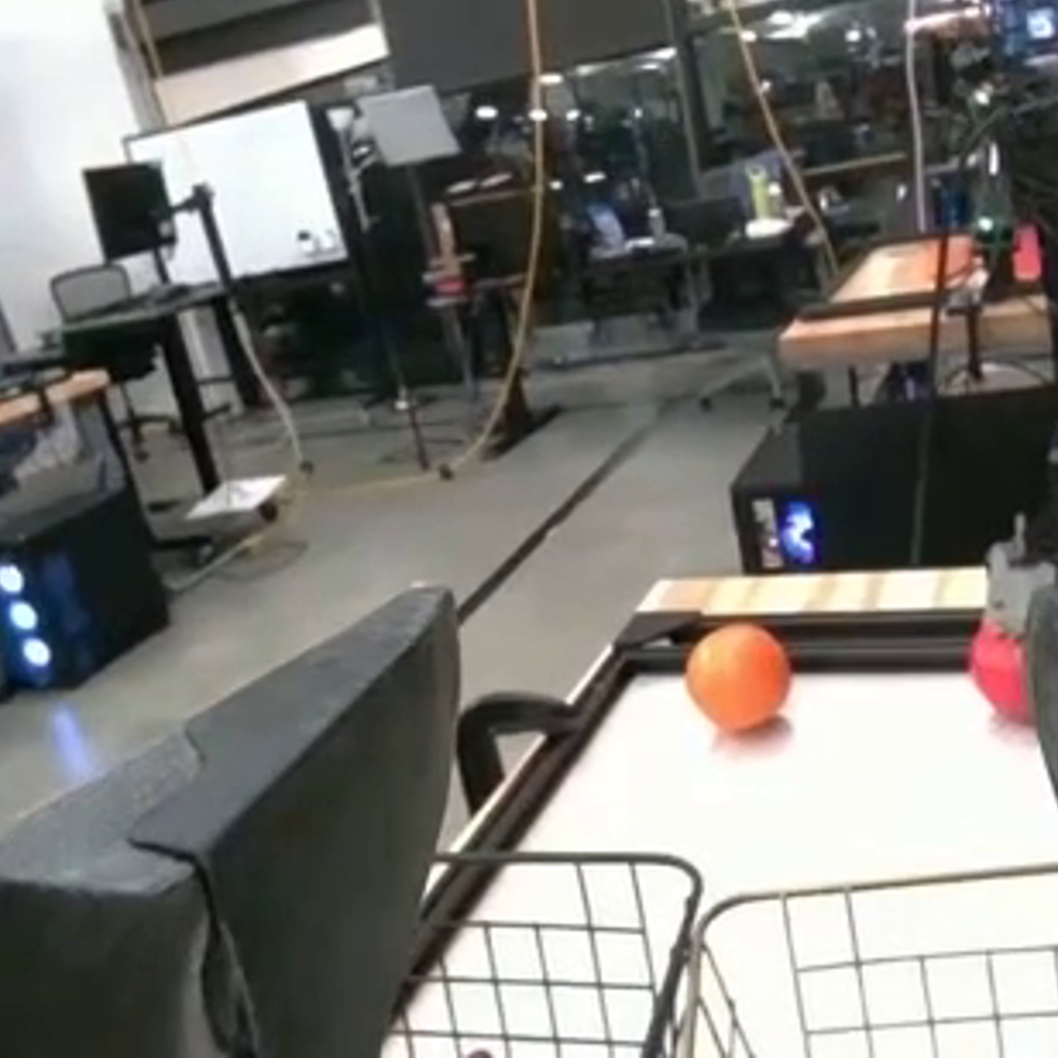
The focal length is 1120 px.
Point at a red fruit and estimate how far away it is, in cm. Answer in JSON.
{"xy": [997, 650], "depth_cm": 73.0}
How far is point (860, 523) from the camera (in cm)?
202.5
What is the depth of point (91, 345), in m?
3.805
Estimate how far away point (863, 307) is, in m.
2.195
